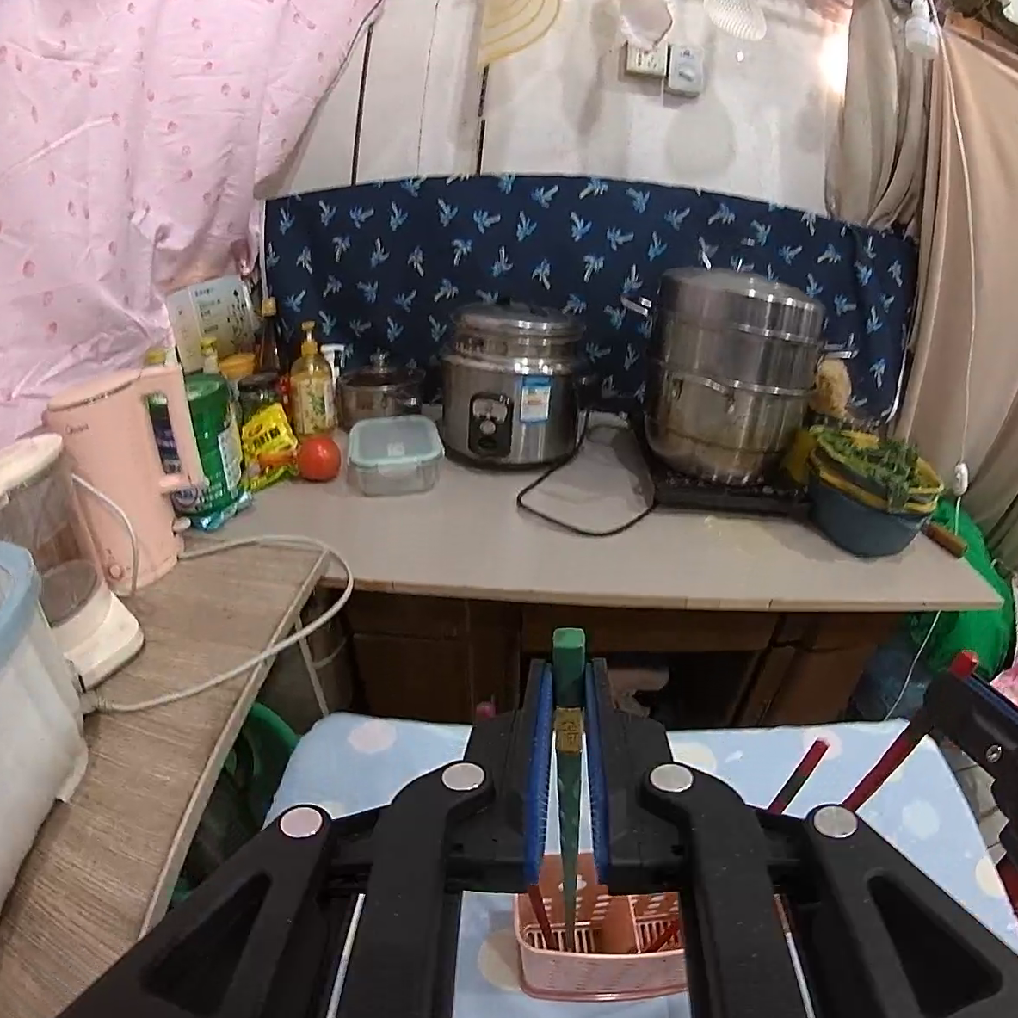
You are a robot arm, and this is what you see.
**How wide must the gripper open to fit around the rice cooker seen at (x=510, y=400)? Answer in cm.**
In reality, the rice cooker seen at (x=510, y=400) is 22.6 centimetres wide.

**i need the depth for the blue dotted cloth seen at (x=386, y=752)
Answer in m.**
The camera sees the blue dotted cloth seen at (x=386, y=752) at a depth of 0.443 metres.

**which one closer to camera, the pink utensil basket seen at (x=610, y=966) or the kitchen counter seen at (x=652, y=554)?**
The nearer to the camera, of the pink utensil basket seen at (x=610, y=966) and the kitchen counter seen at (x=652, y=554), is the pink utensil basket.

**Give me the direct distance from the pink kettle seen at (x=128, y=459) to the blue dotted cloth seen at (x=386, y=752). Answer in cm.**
The blue dotted cloth seen at (x=386, y=752) lies at a distance from the pink kettle seen at (x=128, y=459) of about 43.1 centimetres.

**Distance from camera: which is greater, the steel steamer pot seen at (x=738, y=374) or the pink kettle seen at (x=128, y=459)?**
Measured from the camera, the farther of the steel steamer pot seen at (x=738, y=374) and the pink kettle seen at (x=128, y=459) is the steel steamer pot.

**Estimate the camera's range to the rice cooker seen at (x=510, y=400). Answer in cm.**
From the viewpoint of this photo, the rice cooker seen at (x=510, y=400) is 80.3 centimetres away.

